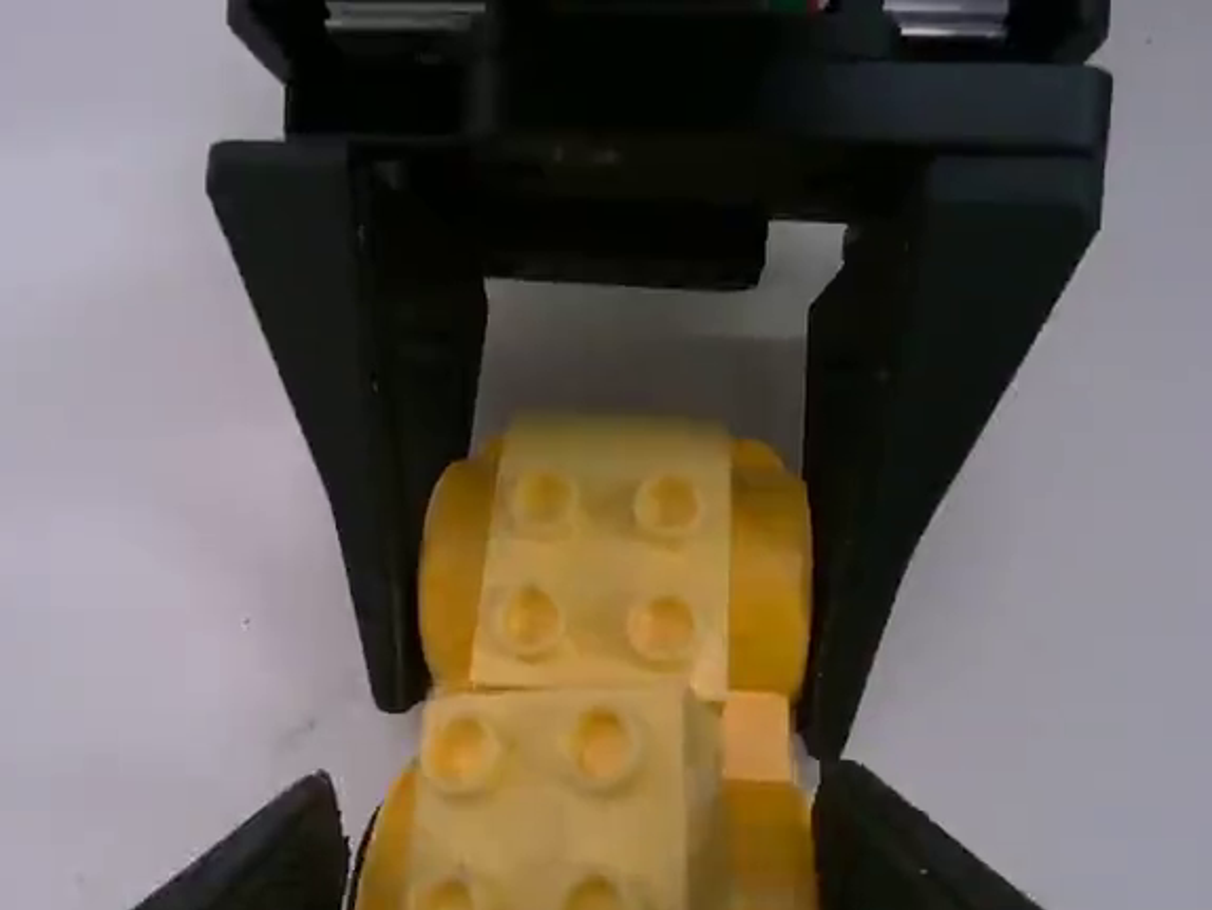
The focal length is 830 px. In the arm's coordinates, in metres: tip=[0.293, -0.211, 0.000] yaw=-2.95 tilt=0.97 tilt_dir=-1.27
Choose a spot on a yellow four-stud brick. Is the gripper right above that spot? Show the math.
Yellow four-stud brick: pixel (554, 803)
Going straight down, the gripper lands at: (579, 814)
Gap right in the picture ≈ -0.002 m
Gap up in the picture ≈ 0.000 m
Picture right, in the arm's axes = (cos(yaw), sin(yaw)) = (cos(-2.95), sin(-2.95)) = (-0.982, -0.190)
Picture up, in the arm's axes = (-sin(yaw), cos(yaw)) = (0.190, -0.982)
Move = gap right * picture right + gap up * picture up = -0.002 * (-0.982, -0.190) + 0.000 * (0.190, -0.982) = (0.002, 0.000) m
New position = tip + move = (0.293, -0.211) + (0.002, 0.000) = (0.295, -0.211) m
Length of the move = sqrt(0.002^2 + 0.000^2) = 0.002 m
Lined up (within 0.02 m)? 0.002 < 0.02, so yes
